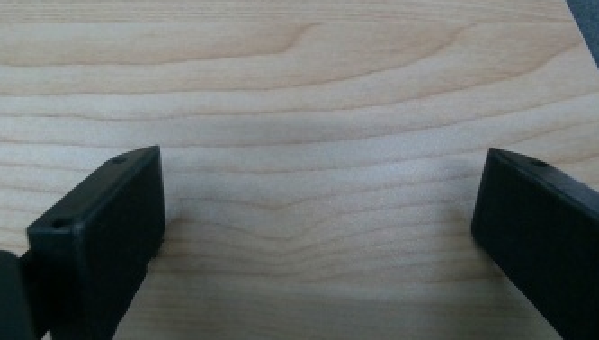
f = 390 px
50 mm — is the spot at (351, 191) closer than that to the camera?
No.
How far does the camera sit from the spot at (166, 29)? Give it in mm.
The spot at (166, 29) has a depth from the camera of 130 mm.
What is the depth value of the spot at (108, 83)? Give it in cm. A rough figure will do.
From the lens, the spot at (108, 83) is about 12 cm away.
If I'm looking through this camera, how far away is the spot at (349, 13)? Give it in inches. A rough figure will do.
The z-distance from the camera to the spot at (349, 13) is 5 in.
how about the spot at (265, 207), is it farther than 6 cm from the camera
Yes.
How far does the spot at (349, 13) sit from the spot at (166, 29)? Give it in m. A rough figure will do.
The Euclidean distance from the spot at (166, 29) to the spot at (349, 13) measures 0.06 m.
